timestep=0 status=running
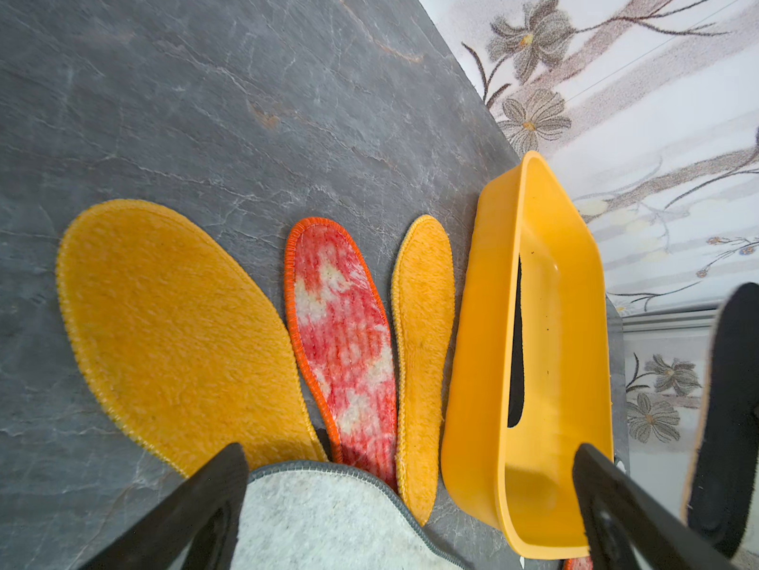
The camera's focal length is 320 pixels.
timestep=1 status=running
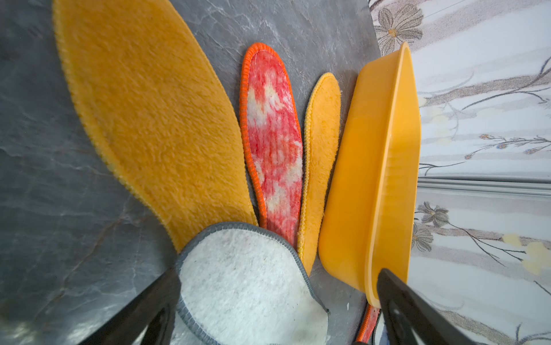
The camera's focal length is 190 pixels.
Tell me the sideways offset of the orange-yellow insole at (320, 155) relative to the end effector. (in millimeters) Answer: right 48 mm
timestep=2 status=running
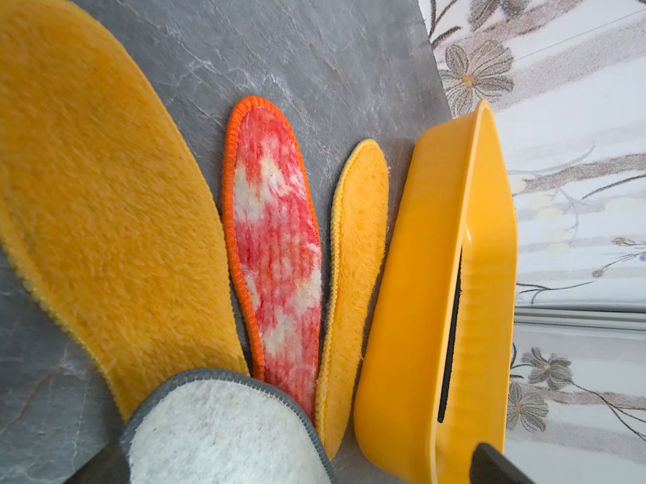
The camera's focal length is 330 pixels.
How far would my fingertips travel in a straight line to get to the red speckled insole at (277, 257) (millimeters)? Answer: 113 mm
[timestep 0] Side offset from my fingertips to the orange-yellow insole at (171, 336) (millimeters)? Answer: left 114 mm
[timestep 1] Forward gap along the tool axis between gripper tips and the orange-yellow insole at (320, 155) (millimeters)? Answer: 150 mm
